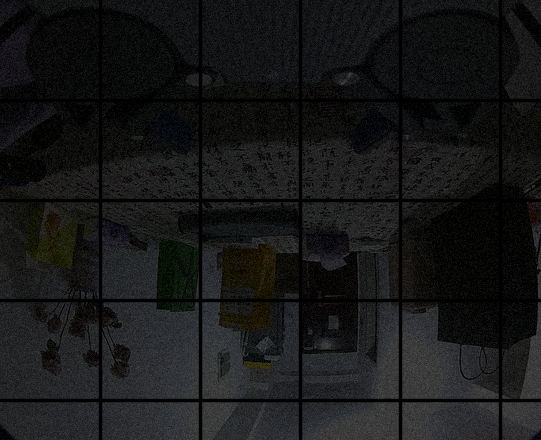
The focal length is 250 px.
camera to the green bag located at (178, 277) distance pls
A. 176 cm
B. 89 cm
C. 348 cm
B
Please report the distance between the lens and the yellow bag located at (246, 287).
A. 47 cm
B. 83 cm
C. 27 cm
B
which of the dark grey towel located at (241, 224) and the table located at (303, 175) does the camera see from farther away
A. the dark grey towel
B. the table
A
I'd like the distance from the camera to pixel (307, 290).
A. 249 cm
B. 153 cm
B
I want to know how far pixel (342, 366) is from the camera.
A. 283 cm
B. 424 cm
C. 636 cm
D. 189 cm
B
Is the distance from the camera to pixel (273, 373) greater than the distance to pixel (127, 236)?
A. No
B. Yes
B
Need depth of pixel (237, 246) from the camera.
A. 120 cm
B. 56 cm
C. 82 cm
C
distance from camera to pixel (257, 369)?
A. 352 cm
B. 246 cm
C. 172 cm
A
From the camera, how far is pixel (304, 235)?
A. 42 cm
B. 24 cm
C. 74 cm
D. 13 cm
C
